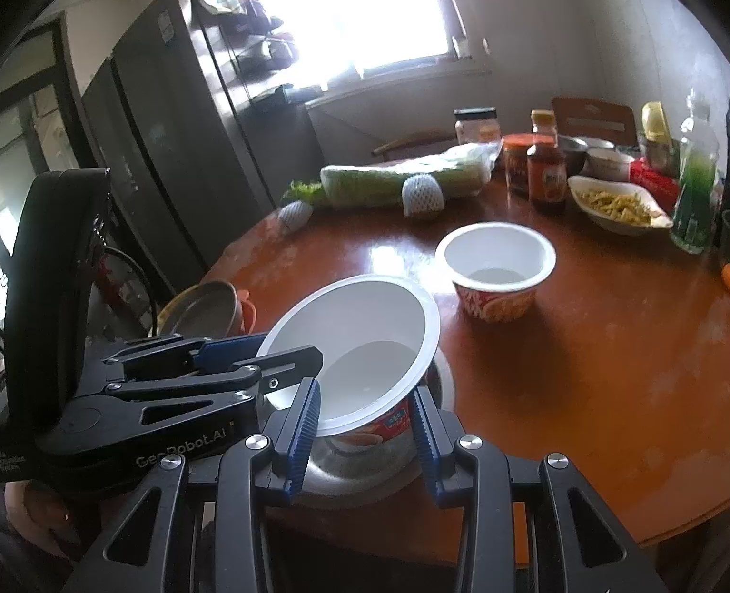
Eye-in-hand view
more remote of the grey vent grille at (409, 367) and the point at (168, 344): Not in frame.
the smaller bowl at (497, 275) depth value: 27.2 centimetres.
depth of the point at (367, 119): 126.7 centimetres.
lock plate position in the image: No lock plate in view.
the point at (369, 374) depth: 18.2 centimetres.
